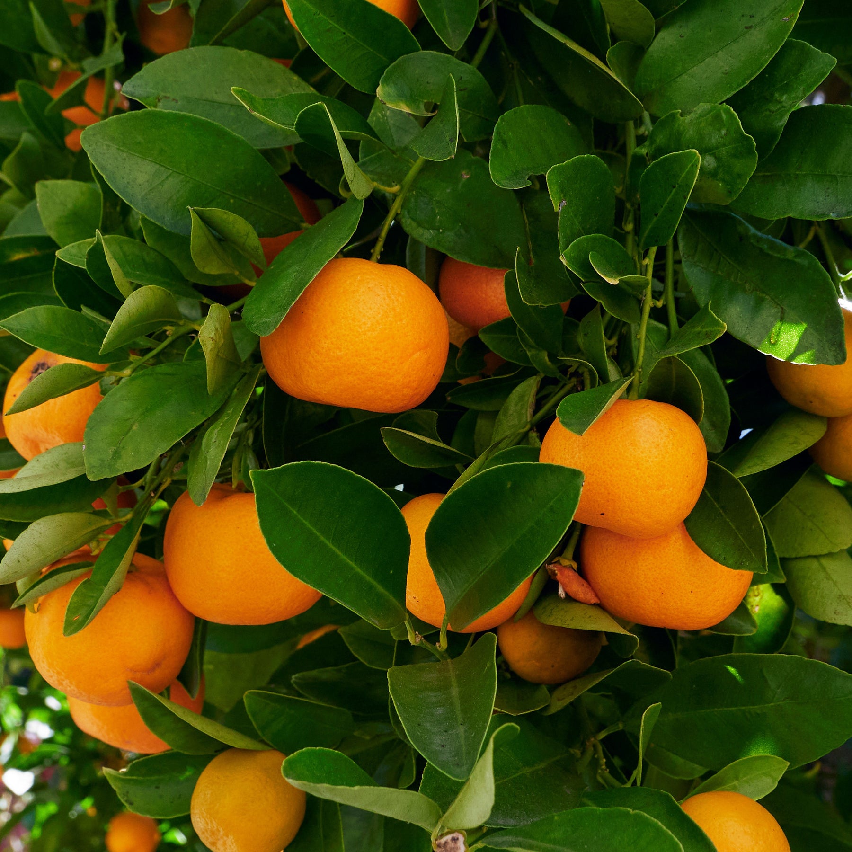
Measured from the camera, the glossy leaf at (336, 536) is 38 cm away.
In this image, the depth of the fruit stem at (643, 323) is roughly 39 cm.
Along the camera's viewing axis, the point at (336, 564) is 38 cm out.
